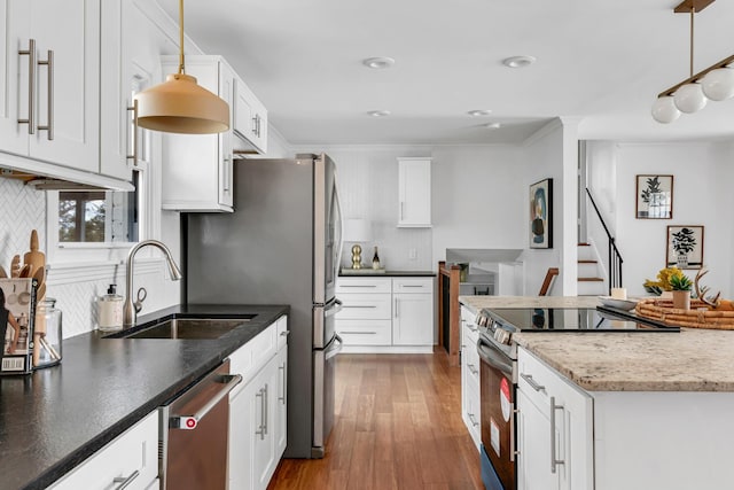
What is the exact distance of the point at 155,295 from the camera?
106 inches

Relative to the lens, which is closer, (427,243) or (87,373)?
(87,373)

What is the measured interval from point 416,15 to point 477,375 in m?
1.95

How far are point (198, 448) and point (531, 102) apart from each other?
403 cm

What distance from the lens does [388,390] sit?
14.5 feet

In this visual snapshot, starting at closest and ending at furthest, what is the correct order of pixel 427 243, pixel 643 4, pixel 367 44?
pixel 643 4, pixel 367 44, pixel 427 243

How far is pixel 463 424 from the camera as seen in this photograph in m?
3.58

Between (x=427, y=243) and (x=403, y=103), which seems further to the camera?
(x=427, y=243)

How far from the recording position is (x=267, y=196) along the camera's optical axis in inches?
120

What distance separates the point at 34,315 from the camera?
56.0 inches

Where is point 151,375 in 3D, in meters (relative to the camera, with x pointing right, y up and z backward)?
(-0.57, -0.34, -1.38)

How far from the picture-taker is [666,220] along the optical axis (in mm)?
6676

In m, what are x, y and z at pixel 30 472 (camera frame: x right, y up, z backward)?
(-0.51, -0.35, -0.80)

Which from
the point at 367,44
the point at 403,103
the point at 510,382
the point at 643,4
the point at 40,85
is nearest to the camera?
the point at 40,85

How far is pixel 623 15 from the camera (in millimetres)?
2795

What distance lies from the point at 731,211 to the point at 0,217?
758cm

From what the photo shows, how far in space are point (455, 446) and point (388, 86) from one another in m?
2.63

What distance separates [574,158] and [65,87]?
4576 mm

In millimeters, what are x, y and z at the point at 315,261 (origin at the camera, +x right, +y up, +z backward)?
(-296, -93, -3039)

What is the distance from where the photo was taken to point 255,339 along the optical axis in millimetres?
2211

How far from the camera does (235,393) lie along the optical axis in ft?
6.37

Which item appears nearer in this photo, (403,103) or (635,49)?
(635,49)

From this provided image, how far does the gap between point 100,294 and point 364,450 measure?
70.2 inches
